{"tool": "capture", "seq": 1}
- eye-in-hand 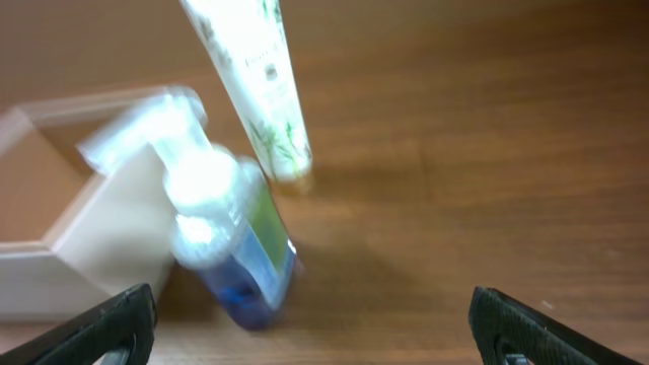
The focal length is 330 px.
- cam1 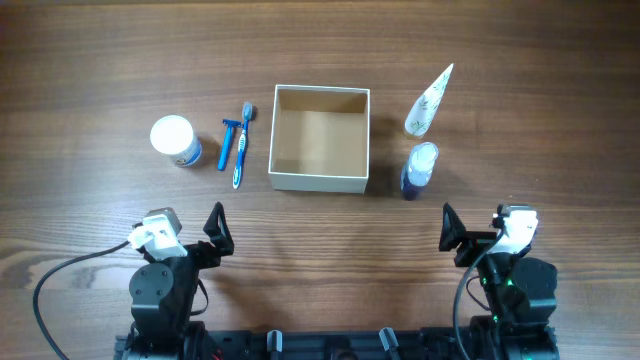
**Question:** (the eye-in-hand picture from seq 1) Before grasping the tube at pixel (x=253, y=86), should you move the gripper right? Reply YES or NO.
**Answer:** NO

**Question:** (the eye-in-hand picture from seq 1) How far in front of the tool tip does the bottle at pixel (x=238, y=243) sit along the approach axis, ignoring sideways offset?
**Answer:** The bottle at pixel (x=238, y=243): 8.4 cm.

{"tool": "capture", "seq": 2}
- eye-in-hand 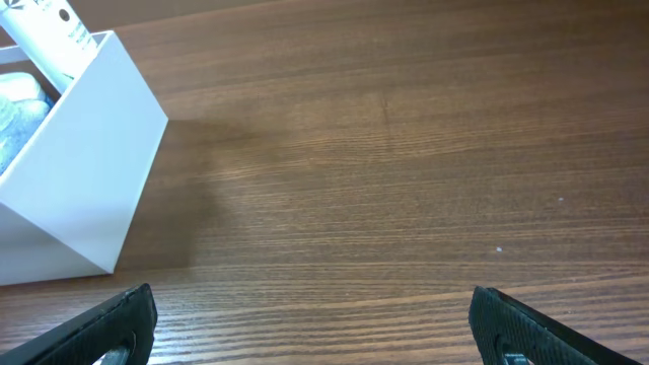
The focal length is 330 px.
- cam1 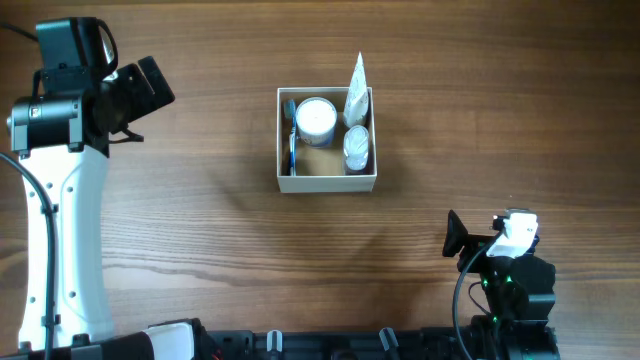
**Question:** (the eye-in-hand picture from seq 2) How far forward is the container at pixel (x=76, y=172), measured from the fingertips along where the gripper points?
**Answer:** 13.7 cm forward.

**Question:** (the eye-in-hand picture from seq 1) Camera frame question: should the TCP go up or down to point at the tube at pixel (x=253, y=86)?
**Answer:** Go up.

